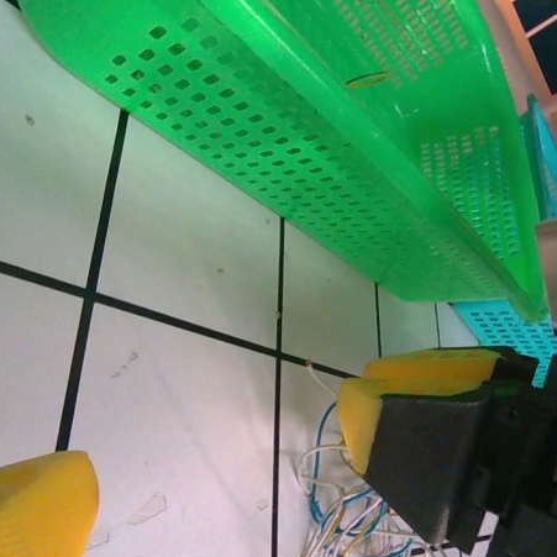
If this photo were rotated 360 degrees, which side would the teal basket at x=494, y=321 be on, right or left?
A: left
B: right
B
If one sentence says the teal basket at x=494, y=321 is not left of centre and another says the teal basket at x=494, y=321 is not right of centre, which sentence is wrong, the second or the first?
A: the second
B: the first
A
